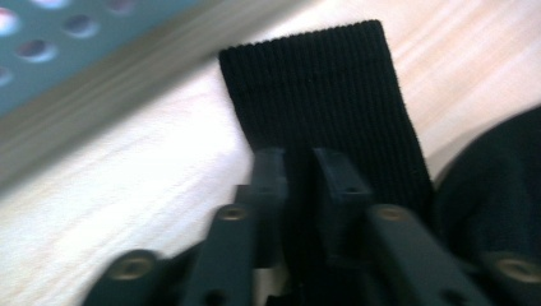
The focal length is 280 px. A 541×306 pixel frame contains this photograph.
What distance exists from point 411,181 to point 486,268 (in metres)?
0.05

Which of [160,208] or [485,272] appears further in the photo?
[160,208]

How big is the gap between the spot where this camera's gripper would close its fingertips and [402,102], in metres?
0.06

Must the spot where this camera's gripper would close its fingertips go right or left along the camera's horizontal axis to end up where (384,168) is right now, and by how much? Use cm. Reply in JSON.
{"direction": "right", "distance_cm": 3.1}

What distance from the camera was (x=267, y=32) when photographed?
120mm

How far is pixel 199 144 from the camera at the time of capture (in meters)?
0.11

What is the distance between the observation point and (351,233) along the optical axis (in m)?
0.07

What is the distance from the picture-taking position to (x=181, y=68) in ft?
0.37

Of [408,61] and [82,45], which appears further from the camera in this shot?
[408,61]

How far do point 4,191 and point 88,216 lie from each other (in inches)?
1.17

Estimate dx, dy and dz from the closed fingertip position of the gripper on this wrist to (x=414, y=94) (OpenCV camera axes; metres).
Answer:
(0.057, -0.034, 0.014)

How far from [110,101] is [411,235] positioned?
0.11 metres

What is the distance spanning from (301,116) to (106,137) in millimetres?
75

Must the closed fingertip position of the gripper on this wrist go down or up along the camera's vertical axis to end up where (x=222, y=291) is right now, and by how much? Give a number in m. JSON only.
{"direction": "down", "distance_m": 0.018}

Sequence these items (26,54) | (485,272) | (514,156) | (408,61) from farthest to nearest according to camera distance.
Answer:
(408,61)
(514,156)
(26,54)
(485,272)

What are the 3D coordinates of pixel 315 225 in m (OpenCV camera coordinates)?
(0.015, 0.024, 0.091)

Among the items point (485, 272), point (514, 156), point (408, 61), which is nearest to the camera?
point (485, 272)

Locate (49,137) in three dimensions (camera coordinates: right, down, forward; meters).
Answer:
(-0.083, -0.006, 0.103)

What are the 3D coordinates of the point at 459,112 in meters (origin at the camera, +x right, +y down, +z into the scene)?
(0.090, -0.019, 0.130)

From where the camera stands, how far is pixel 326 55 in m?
0.10

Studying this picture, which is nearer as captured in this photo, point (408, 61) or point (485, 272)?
point (485, 272)

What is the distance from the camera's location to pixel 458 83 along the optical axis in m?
0.13

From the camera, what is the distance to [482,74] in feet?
0.44

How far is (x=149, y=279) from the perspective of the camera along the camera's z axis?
0.180 feet

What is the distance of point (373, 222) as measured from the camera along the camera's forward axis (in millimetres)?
68

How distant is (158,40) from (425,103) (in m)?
0.12

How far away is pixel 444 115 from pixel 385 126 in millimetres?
49
